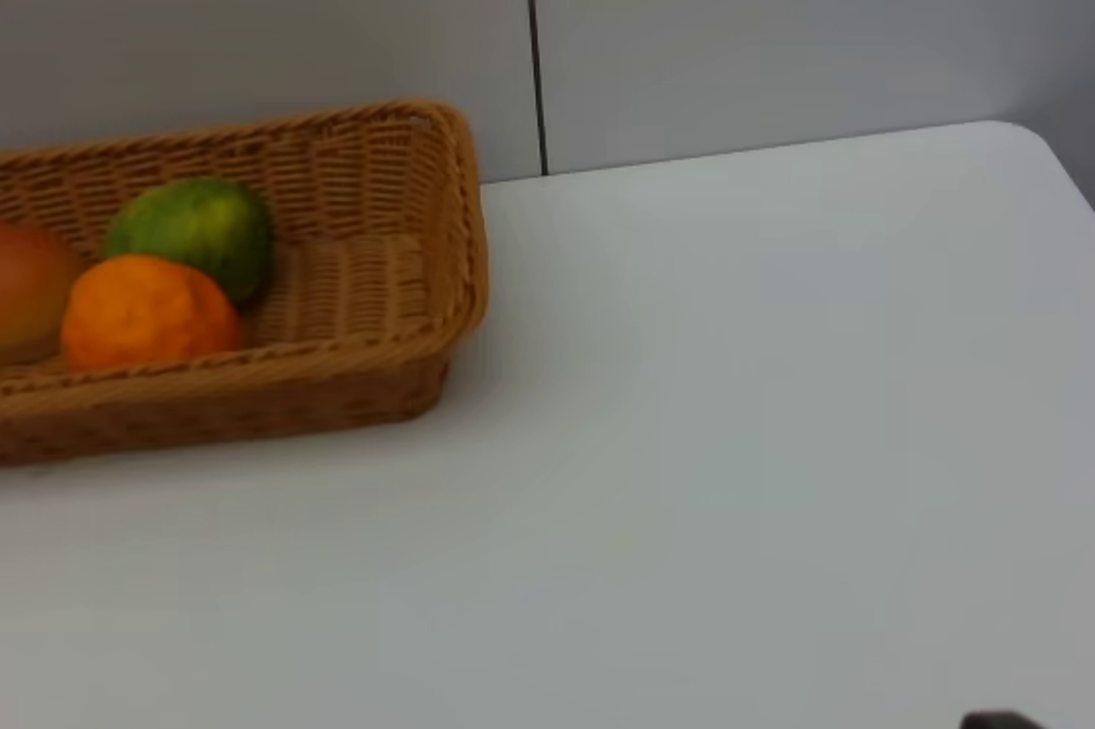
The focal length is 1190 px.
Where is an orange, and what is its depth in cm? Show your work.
Location: (139, 307)
Edge pixels: (64, 317), (228, 299)
Size in pixels = √((228 - 64)² + (317 - 299)²) = 165 px
Physical size ≈ 6.9 cm
Depth = focal length × physical size / size in pixels = 1190 × 6.9 / 165 = 49.8 cm
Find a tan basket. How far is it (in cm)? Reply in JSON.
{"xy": [372, 188], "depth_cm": 61.2}
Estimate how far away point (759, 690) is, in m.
0.43
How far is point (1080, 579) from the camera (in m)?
0.45
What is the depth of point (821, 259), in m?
0.60
